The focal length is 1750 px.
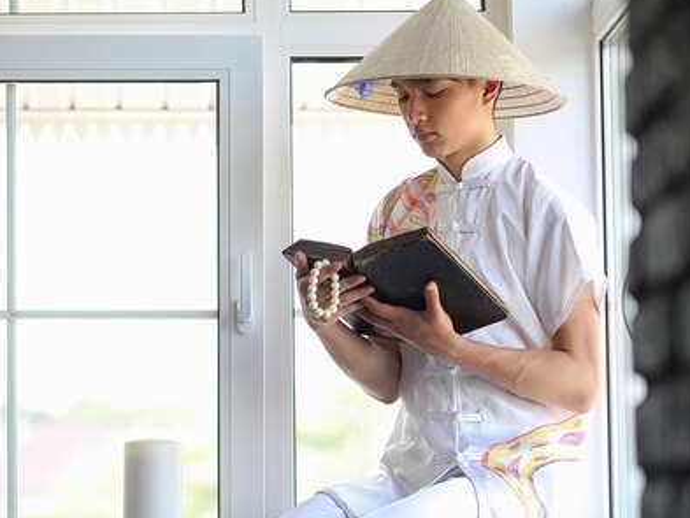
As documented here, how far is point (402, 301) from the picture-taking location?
10.5ft

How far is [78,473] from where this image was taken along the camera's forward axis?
3876 millimetres

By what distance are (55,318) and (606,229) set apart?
48.3 inches

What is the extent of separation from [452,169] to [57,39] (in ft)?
3.37

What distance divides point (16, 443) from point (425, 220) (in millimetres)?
1079

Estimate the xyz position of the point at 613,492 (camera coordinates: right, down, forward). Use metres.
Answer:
(0.57, 0.50, 3.73)

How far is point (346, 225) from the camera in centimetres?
394

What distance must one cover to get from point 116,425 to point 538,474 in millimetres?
1116

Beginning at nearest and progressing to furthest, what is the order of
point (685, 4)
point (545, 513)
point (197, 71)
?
point (685, 4) → point (545, 513) → point (197, 71)

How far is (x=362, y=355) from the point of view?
338 cm

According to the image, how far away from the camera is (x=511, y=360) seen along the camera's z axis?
3.16m

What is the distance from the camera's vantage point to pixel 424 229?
9.70 feet

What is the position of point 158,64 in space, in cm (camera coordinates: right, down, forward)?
(-41, -43, 389)

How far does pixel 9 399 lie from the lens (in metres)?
3.83

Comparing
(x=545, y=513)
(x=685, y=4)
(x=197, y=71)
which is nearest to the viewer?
(x=685, y=4)

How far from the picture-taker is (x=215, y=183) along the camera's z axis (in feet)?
12.9

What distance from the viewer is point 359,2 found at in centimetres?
399

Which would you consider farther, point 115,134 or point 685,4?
point 115,134

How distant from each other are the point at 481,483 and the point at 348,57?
46.7 inches

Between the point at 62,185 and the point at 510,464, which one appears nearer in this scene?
the point at 510,464

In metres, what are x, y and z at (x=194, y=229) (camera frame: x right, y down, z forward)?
(-0.34, -0.07, 3.92)

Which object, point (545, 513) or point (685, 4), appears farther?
point (545, 513)

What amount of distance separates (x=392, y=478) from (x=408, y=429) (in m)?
0.10
